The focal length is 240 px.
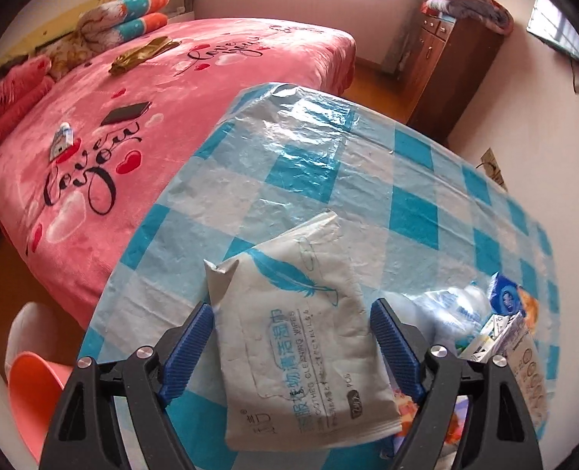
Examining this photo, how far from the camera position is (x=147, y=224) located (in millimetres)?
159

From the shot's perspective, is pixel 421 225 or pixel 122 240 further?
pixel 122 240

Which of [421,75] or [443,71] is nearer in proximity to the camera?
[443,71]

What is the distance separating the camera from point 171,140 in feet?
1.169

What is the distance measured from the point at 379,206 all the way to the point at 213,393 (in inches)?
7.73

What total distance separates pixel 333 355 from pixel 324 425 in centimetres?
3.8

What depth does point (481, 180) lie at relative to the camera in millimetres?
260

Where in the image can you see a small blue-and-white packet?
(62, 139)

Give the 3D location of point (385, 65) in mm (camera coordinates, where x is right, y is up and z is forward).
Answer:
(939, 1688, 1744)

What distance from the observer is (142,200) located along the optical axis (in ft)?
0.955

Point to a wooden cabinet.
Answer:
[449, 55]

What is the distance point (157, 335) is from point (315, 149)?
209mm

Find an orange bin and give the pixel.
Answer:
(33, 398)

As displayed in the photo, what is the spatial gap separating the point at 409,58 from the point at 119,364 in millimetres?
2375

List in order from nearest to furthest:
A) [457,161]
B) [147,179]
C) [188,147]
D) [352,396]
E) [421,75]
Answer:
1. [352,396]
2. [457,161]
3. [147,179]
4. [188,147]
5. [421,75]

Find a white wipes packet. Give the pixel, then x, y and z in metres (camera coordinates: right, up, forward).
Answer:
(295, 344), at (0.003, -0.056, 0.112)

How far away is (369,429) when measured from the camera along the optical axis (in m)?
0.083

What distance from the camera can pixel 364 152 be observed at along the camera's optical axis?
0.232 metres

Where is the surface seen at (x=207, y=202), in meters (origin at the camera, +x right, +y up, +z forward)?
(-0.064, 0.026, 0.177)

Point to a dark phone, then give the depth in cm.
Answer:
[126,113], 41.6 cm

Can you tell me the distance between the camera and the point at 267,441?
0.086 meters

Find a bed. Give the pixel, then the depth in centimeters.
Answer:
[149, 117], 39.9 centimeters

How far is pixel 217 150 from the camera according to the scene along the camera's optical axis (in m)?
0.202
